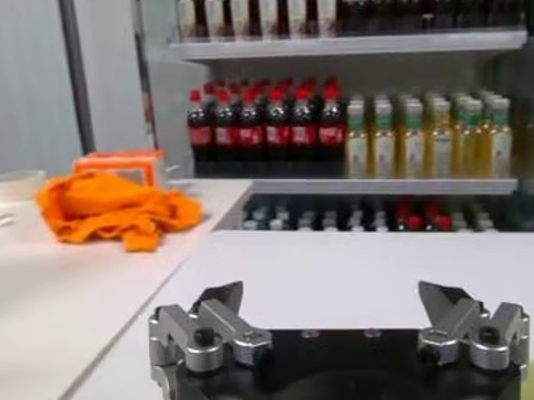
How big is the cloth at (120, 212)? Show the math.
Real span ~ 23.5 cm
Opposite edges: (37, 200), (195, 223)
Span in pixels = sqrt((195 - 37)**2 + (223 - 200)**2) = 160 px
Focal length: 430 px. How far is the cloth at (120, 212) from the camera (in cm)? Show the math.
Depth = focal length * real span / span in pixels = 430 * 23.5 / 160 = 63.2 cm
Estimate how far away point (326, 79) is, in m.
1.34
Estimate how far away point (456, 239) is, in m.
0.59
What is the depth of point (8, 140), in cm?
178.4
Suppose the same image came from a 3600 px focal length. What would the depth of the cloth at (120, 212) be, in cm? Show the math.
Depth = focal length * real span / span in pixels = 3600 * 23.5 / 160 = 528.8 cm
